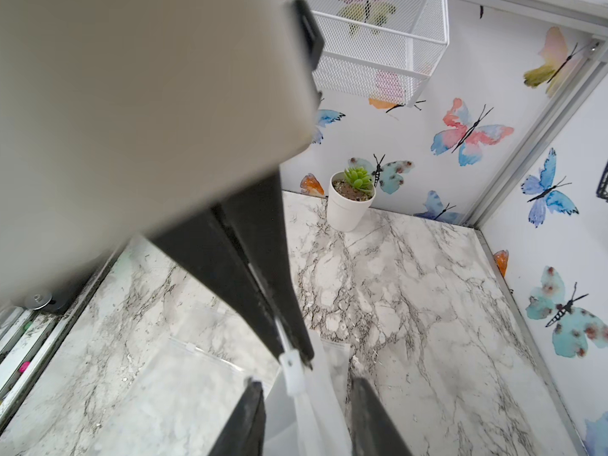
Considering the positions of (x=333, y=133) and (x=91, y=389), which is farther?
(x=333, y=133)

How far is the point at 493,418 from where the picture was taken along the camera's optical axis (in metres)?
0.393

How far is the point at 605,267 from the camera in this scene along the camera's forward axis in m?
0.430

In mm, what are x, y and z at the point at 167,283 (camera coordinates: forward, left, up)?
(440, 215, -81)

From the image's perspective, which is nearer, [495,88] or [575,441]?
[575,441]

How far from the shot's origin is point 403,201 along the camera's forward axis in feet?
2.356

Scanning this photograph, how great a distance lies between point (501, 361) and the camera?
1.491ft

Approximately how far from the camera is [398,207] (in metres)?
0.733

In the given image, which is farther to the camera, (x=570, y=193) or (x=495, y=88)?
(x=495, y=88)

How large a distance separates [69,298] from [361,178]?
0.487 m

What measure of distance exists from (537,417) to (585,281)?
213 mm

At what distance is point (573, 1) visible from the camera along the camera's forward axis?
0.427m

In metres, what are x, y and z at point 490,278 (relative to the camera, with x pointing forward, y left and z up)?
(0.576, -0.377, -0.095)

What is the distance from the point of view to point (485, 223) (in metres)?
0.690

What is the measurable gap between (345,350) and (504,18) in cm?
55.8

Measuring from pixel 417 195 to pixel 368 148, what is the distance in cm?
17.7

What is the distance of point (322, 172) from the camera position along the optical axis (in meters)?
0.685
